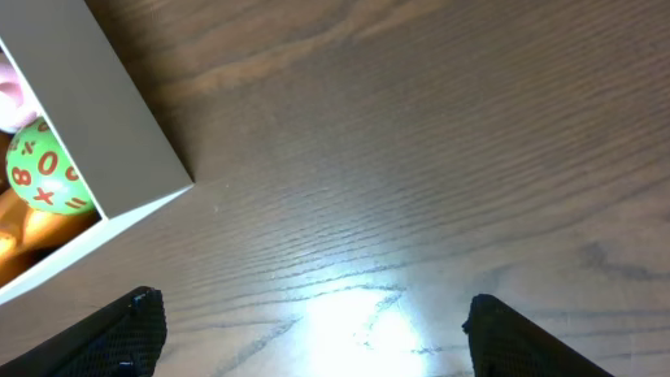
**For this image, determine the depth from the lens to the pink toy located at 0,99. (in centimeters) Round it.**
29 centimeters

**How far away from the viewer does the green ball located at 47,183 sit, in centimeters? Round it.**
24 centimeters

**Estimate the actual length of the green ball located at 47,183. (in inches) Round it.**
2 inches

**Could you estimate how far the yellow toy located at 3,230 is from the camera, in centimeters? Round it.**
29 centimeters

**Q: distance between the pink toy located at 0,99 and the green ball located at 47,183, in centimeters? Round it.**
10 centimeters

